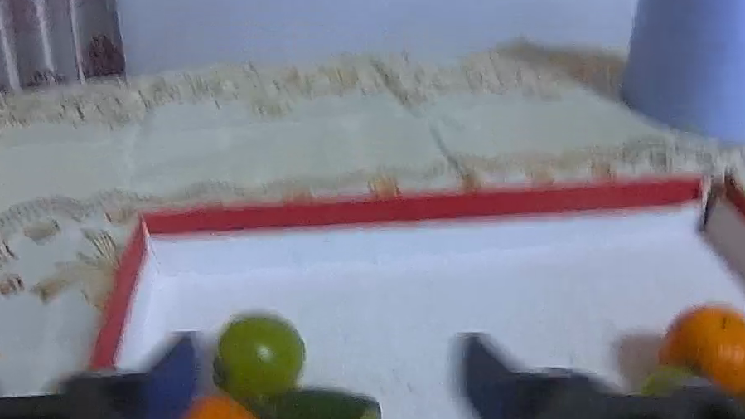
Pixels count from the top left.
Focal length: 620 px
Operator: Depth comparison between the red tray and the round green fruit: which is farther? Answer in a sentence.
Robot: The red tray is further.
Operator: teleop here, will the round green fruit fit between the pads at 0.7 inches open? Yes or no?
Robot: No
Operator: how far the round green fruit at (259, 353) from the red tray at (417, 202)
Answer in a sentence.
Robot: I'd say 4.6 inches.
